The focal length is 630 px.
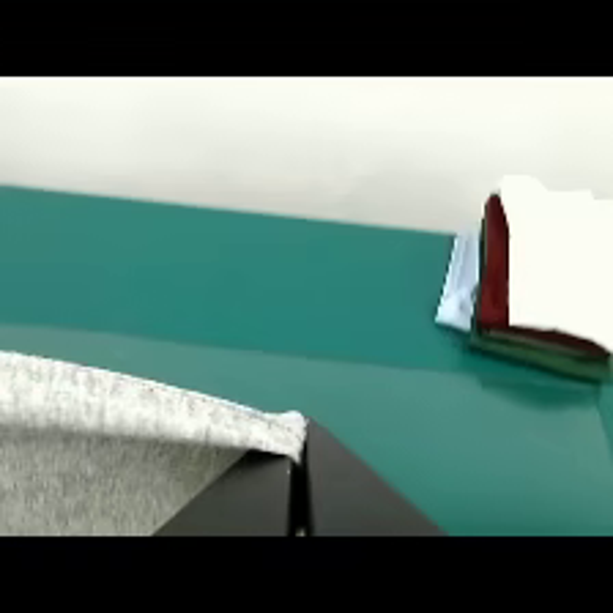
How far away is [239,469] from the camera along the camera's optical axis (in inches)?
5.17

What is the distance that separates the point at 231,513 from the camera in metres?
0.111

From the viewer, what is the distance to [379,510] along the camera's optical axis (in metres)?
0.111

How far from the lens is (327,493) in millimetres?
118

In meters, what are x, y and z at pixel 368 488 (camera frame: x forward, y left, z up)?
(0.120, -0.020, -0.028)

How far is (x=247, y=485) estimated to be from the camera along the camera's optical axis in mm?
122

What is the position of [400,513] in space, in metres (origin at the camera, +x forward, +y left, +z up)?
(0.110, -0.024, -0.030)

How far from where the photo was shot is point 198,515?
11.0cm

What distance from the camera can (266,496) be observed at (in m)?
0.118

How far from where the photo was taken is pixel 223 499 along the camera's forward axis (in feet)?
0.381

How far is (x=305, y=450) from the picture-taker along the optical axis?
144mm
